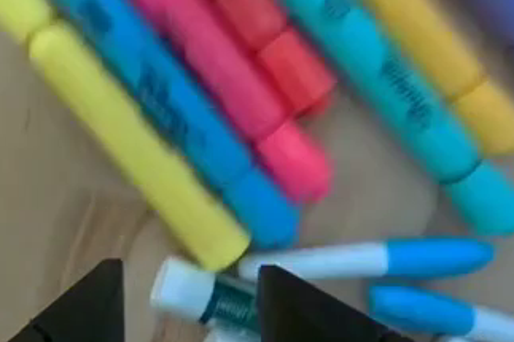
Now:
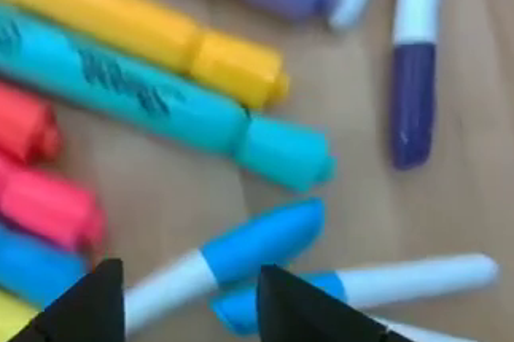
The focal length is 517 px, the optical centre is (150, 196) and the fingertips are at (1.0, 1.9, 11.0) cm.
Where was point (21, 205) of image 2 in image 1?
[276, 150]
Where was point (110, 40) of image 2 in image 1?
[411, 52]
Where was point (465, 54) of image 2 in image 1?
out of view
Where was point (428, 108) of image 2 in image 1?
out of view
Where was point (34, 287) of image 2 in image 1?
[256, 216]
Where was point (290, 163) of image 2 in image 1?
[492, 212]
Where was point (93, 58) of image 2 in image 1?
[393, 60]
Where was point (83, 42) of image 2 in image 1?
[390, 43]
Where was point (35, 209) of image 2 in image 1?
[289, 159]
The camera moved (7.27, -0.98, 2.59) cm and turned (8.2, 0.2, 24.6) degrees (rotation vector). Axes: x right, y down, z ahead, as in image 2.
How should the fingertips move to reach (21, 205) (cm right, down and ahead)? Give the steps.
Match in image 1: (276, 150)
Lens distortion: small
Without the rotation = (276, 150) rotated by (-8.2, -0.2, -24.6) degrees = (258, 174)
Parallax in x = 258 - 21 = 237 px
Pixels from centre = 258 - 150 = 108 px
Depth = (focal length * move right - pixels from centre * move ahead) / parallax = (517 * 7.27 - 108 * 2.59) / 237 = (3758.59 - 279.72) / 237 = 3478.87 / 237 = 14.7 cm
Right of the camera = (x - centre x) * depth / focal length = (21 - 150) * 14.7 / 517 = -3.7 cm
Down from the camera = (y - centre y) * depth / focal length = (205 - 196) * 14.7 / 517 = 0.3 cm
Offset = (right, down, depth) - fingertips = (-3.7, 0.3, 14.7) - (1.0, 1.9, 11.0) = (-4.7, -1.6, 3.7) cm
Between the fingers? no
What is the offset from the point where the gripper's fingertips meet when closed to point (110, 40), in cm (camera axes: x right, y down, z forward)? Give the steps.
Match in image 1: (411, 52)
Lens distortion: small
Without the rotation = (411, 52) rotated by (-8.2, -0.2, -24.6) degrees = (333, 37)
Parallax in x = 333 - 110 = 223 px
Pixels from centre = 333 - 150 = 183 px
Depth = (focal length * move right - pixels from centre * move ahead) / parallax = (517 * 7.27 - 183 * 2.59) / 223 = (3758.59 - 473.97) / 223 = 3284.62 / 223 = 14.7 cm
Right of the camera = (x - centre x) * depth / focal length = (110 - 150) * 14.7 / 517 = -1.1 cm
Down from the camera = (y - centre y) * depth / focal length = (40 - 196) * 14.7 / 517 = -4.4 cm
Offset = (right, down, depth) - fingertips = (-1.1, -4.4, 14.7) - (1.0, 1.9, 11.0) = (-2.1, -6.3, 3.7) cm
Between the fingers? no
